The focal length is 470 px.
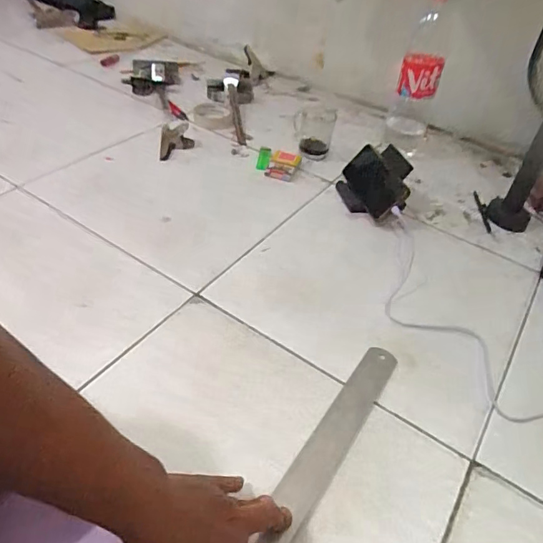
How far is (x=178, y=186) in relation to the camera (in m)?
0.851

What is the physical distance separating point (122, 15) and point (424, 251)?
4.615 feet

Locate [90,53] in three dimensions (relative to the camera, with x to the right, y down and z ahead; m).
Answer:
(-0.483, -0.579, 1.239)

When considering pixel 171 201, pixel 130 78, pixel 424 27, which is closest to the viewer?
pixel 171 201

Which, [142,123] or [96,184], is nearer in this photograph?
[96,184]

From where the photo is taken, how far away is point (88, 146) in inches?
35.46

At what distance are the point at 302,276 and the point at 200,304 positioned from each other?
0.162 meters

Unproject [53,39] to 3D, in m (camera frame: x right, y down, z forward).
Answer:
(-0.608, -0.648, 1.301)

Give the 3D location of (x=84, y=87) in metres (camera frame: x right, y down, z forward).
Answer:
(-0.447, -0.440, 1.114)

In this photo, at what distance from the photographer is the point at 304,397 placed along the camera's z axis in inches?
21.52

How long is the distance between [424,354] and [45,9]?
156.1cm

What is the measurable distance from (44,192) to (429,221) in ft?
2.203

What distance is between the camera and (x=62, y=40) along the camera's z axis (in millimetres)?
1291

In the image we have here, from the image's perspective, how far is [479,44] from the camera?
1.018 metres

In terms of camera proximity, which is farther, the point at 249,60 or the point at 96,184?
the point at 249,60

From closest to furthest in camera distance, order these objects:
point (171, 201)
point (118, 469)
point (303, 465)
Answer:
point (118, 469) < point (303, 465) < point (171, 201)

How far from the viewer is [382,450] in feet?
1.657

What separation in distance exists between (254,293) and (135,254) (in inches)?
7.68

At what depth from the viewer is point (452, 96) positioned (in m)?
1.139

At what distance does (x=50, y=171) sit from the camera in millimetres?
839

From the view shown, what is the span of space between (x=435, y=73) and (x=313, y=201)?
34.0 cm

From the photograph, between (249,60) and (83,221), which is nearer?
(83,221)

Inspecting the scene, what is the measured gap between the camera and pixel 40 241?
695mm
